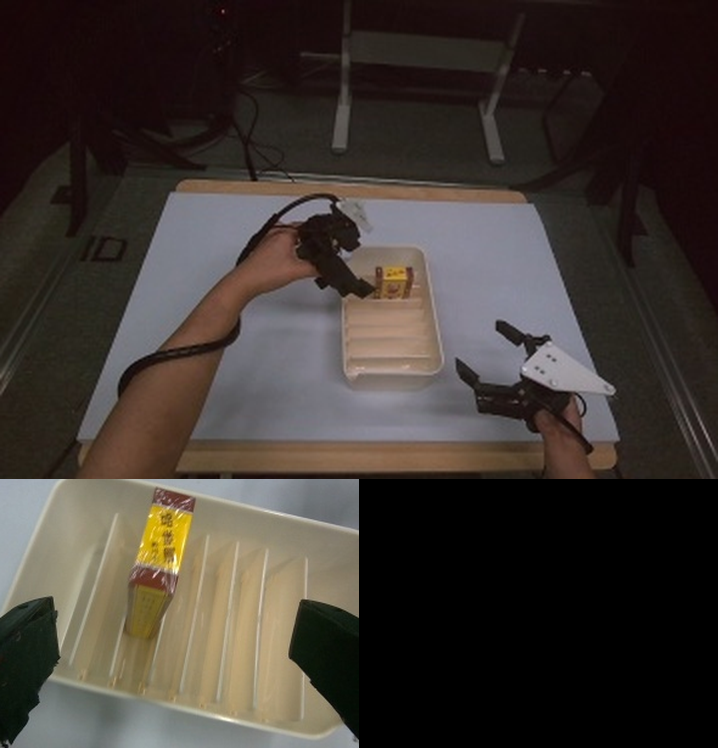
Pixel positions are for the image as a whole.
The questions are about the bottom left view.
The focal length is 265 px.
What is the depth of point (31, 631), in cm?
7.6
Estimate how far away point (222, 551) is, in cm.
23.9
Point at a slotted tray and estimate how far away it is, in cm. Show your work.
Position in the image: (354, 554)
Opposite edges: (177, 707), (224, 501)
Span in the image = sqrt((224 - 177)**2 + (707 - 501)**2) = 211 px
True span ~ 15.0 cm
Depth = focal length * true span / span in the image = 265 * 15.0 / 211 = 18.8 cm
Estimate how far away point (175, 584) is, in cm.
12.8
